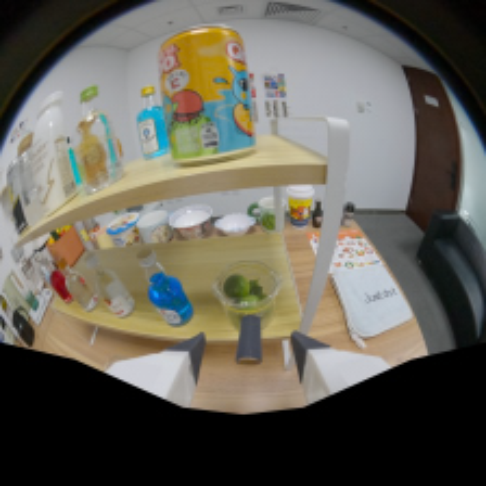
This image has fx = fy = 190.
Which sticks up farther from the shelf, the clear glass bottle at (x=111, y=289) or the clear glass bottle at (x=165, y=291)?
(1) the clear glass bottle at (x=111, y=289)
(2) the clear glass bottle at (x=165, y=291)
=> (2) the clear glass bottle at (x=165, y=291)
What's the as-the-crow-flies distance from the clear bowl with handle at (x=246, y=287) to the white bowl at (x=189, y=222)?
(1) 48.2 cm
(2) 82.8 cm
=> (1) 48.2 cm
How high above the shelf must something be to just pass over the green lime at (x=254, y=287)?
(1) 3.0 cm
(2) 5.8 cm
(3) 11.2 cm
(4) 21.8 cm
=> (2) 5.8 cm
